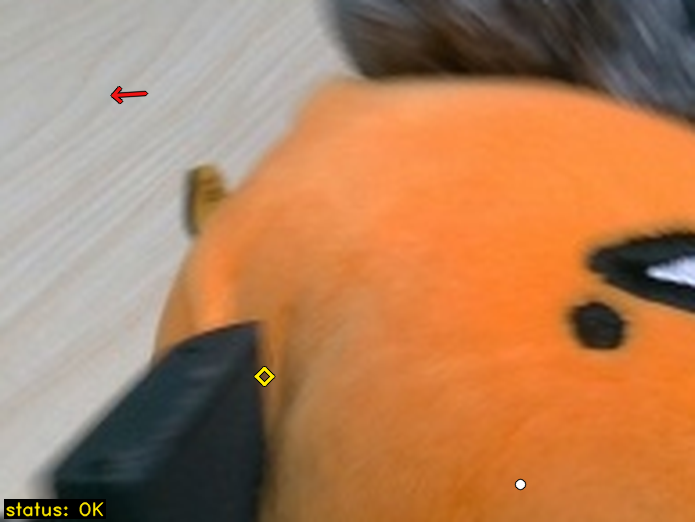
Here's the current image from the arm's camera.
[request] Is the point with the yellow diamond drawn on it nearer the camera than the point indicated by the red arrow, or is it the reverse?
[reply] the point with the yellow diamond drawn on it
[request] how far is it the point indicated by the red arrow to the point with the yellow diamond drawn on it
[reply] 264 mm
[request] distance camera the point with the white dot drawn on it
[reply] 71 mm
